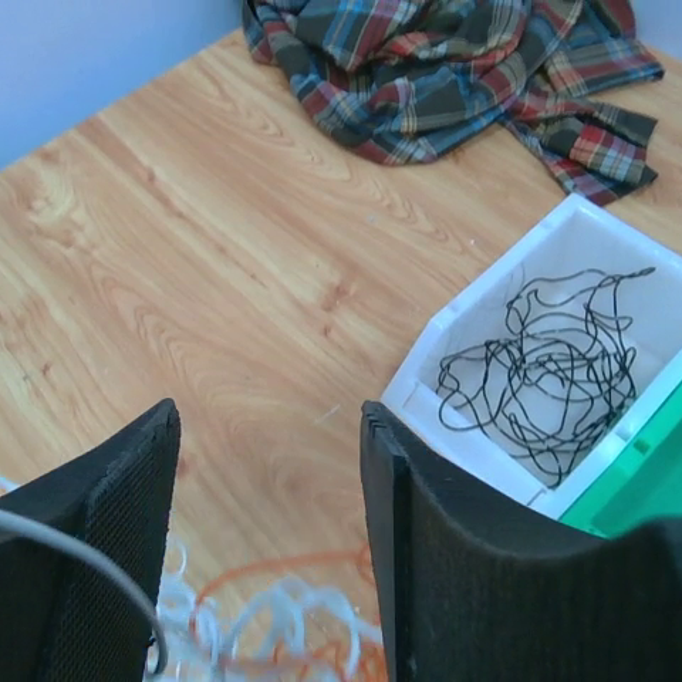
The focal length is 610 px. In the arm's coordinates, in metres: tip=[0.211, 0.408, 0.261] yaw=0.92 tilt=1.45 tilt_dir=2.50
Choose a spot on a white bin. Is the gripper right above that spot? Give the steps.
White bin: at (679, 301)
Where the gripper would land: (315, 603)
Offset right in the picture ≈ 0.226 m
Offset up in the picture ≈ 0.156 m
Picture right, in the arm's axes = (cos(yaw), sin(yaw)) = (cos(0.92), sin(0.92)) = (0.606, 0.796)
Picture up, in the arm's axes = (-sin(yaw), cos(yaw)) = (-0.796, 0.606)
Move = offset right × picture right + offset up × picture up = 0.226 × (0.606, 0.796) + 0.156 × (-0.796, 0.606) = (0.013, 0.274) m
New position = tip + move = (0.211, 0.408) + (0.013, 0.274) = (0.224, 0.682) m
Length of the move = √(0.013² + 0.274²) = 0.274 m
Lined up (within 0.02 m)? 0.274 ≥ 0.02, so no
